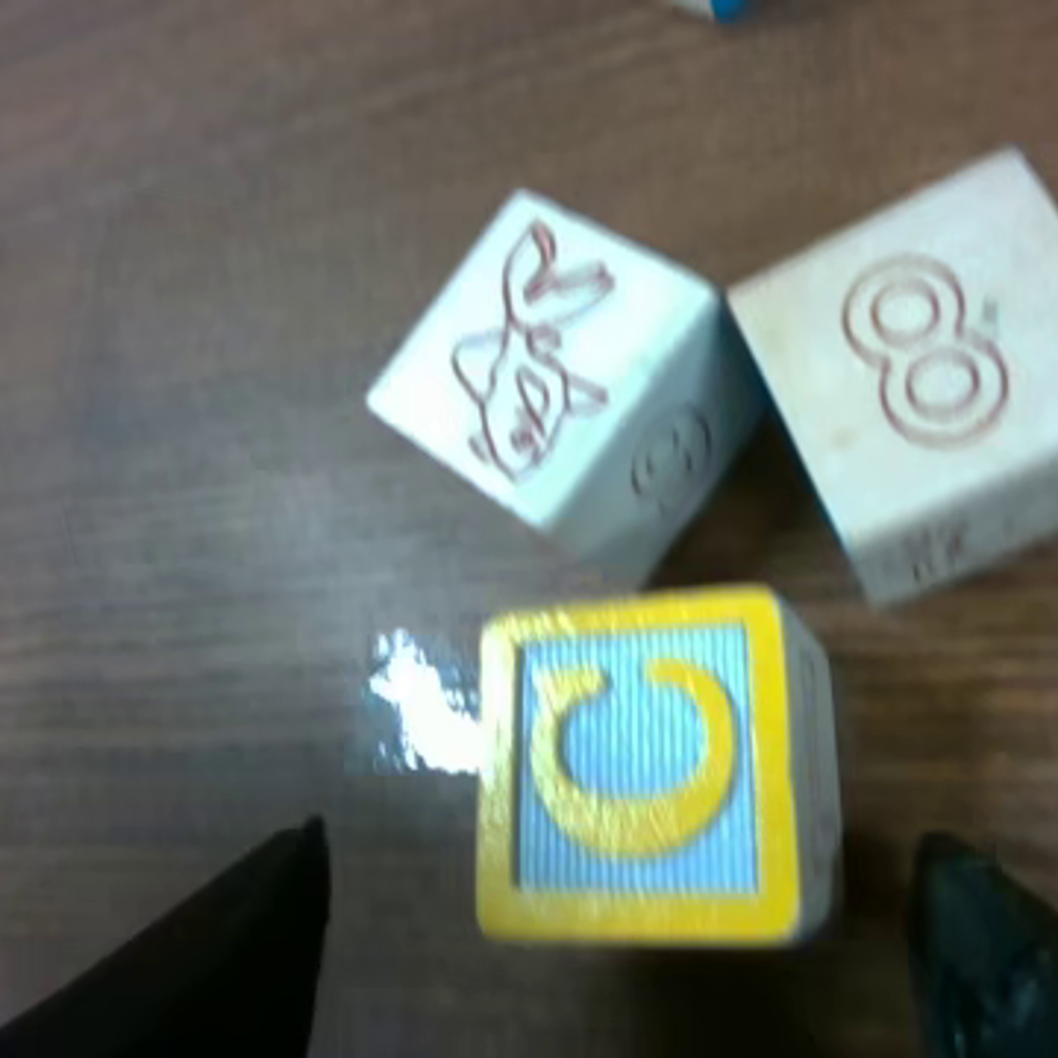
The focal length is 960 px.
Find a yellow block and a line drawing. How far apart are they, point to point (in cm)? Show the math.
Yellow block: pixel (650, 765), depth ≈ 8.3 cm
Line drawing: pixel (553, 398), depth ≈ 9.8 cm
Gap in the image plane ≈ 3.5 cm
Depth gap = 9.8 − 8.3 = 1.5 cm
Straight-line distance = √(gap in the image plane² + depth gap²) = √(3.5² + 1.5²) = 3.8 cm
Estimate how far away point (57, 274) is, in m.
0.18
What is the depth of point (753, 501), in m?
0.12
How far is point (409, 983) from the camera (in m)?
0.12
